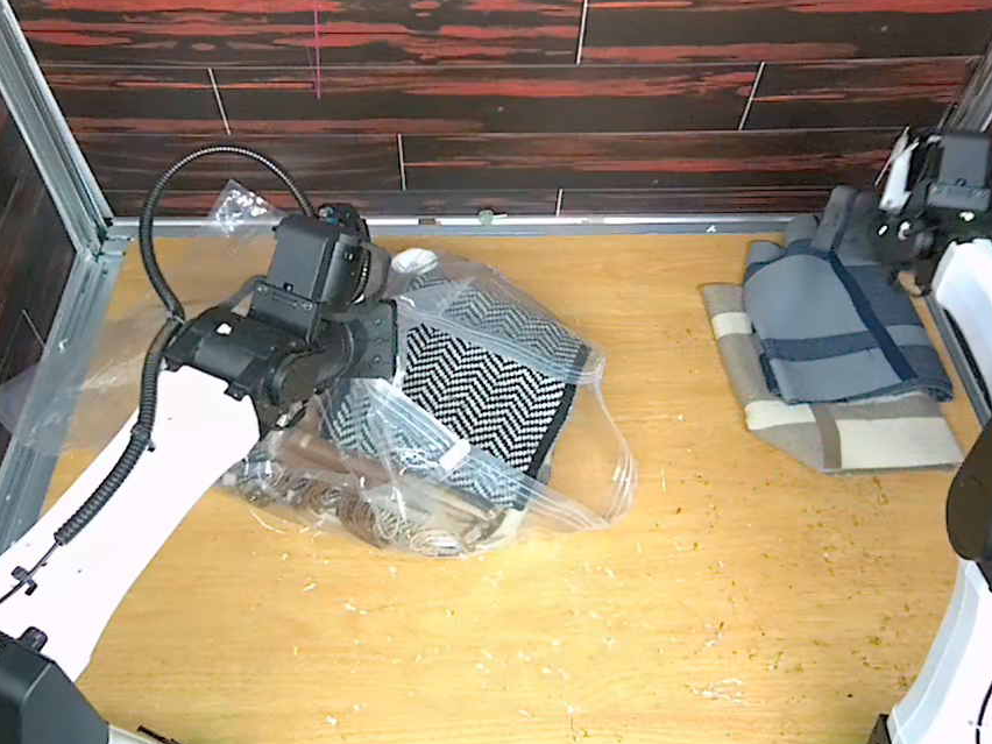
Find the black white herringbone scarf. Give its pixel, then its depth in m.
(481, 391), 0.897 m
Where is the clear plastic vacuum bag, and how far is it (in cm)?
(494, 424), 88.0 cm
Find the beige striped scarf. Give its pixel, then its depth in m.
(900, 430), 0.966 m
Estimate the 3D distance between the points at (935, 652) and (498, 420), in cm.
42.3
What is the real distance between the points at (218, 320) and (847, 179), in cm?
96.9
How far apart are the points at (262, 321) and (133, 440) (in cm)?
13.9
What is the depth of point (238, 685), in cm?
84.2
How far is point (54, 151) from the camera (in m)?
1.114
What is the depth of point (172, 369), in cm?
53.4
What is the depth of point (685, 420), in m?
1.030
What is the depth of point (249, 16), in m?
0.981
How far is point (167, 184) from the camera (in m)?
0.679
